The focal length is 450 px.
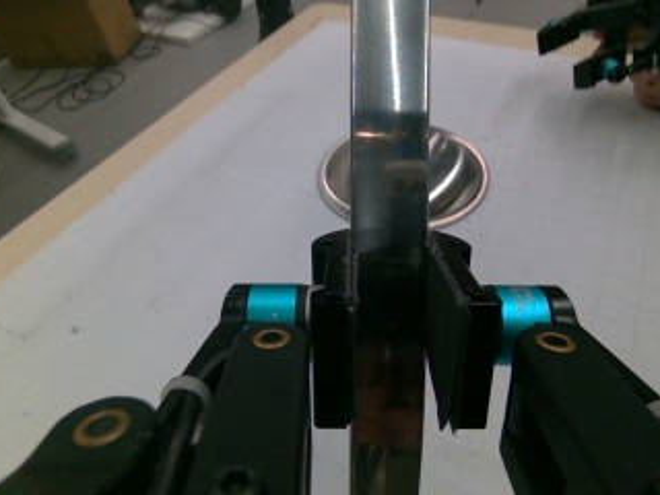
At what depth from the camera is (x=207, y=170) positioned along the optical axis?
0.425m

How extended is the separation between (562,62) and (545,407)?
1.827 feet

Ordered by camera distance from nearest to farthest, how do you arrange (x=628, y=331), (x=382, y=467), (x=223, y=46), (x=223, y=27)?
(x=382, y=467)
(x=628, y=331)
(x=223, y=46)
(x=223, y=27)

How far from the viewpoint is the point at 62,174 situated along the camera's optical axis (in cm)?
149.6

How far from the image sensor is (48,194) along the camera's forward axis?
4.689 feet

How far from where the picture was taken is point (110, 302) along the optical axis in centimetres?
33.1

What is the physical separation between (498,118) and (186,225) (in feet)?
1.034

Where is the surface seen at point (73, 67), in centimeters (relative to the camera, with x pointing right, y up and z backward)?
(-114.1, 80.4, -201.8)

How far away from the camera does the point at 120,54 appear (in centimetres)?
201.7

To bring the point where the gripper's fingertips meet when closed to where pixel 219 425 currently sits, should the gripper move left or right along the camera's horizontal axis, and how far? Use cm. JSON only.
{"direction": "left", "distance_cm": 2.6}

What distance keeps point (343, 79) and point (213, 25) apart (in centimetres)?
197.9

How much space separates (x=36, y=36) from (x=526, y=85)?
2159mm

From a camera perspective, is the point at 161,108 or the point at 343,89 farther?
the point at 161,108

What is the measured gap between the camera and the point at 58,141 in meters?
1.501

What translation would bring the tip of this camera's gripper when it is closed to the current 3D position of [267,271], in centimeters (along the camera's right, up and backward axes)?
(-6.0, -1.0, -22.4)

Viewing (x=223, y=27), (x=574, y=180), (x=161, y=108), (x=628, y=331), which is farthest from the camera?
(x=223, y=27)

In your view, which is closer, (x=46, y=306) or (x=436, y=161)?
(x=46, y=306)

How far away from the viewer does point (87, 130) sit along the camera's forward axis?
5.439 feet

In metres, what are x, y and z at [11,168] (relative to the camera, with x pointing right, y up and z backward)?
(-1.079, 0.270, -1.544)

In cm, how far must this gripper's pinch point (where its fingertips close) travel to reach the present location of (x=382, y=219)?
2.8

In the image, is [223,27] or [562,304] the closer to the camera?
[562,304]

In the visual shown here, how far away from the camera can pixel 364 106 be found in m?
0.087

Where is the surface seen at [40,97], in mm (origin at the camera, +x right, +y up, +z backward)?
(-1185, 613, -1861)

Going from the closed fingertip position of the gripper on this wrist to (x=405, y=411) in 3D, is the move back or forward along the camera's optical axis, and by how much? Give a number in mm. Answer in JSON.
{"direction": "back", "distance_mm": 22}

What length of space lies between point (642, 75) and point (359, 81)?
1.462 ft

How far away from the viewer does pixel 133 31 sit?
2096 millimetres

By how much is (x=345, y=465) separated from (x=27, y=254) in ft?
1.052
